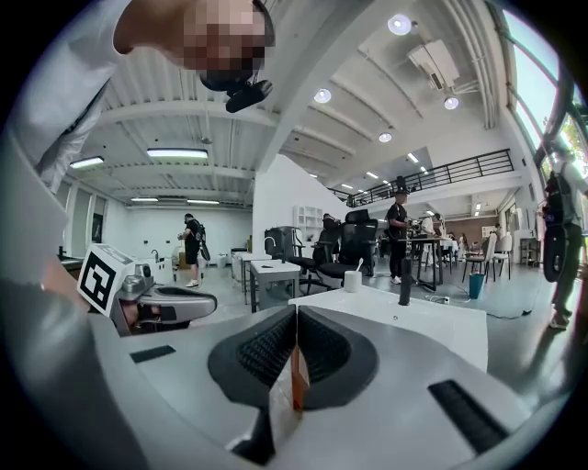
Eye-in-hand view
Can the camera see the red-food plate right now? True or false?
false
How far back from the lens is point <315, 126>? Answer in a sentence.
Point <315, 126> is at a depth of 5.59 m.
